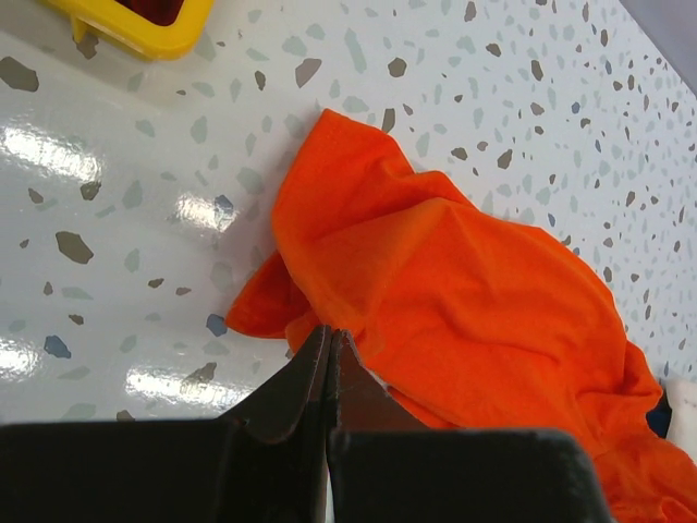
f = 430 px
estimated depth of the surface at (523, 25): 16.0 inches
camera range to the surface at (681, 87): 22.4 inches
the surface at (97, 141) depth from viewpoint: 9.3 inches
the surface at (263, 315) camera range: 11.0 inches
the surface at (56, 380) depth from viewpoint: 9.1 inches
